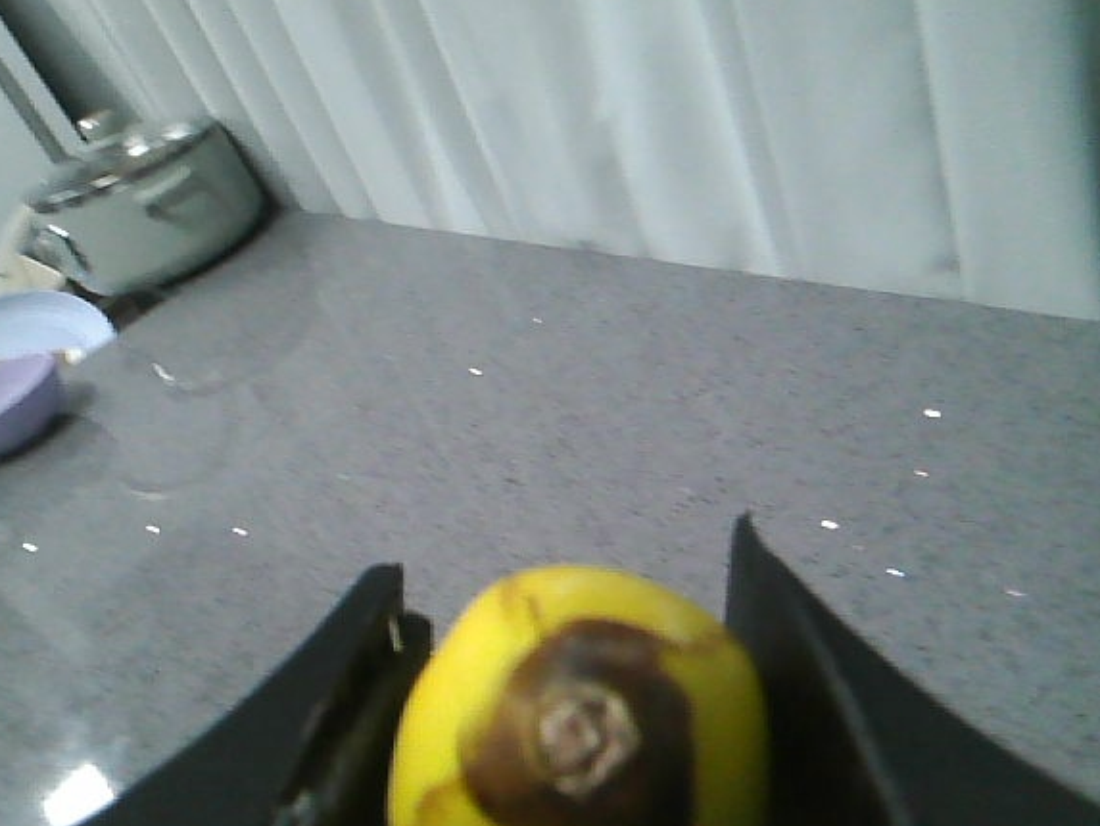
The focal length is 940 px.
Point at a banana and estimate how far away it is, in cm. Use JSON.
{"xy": [584, 719], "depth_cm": 7.4}
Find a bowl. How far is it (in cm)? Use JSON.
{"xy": [4, 408], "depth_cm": 87.6}
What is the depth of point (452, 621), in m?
0.522
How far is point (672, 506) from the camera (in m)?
0.534
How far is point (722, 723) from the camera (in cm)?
7.9
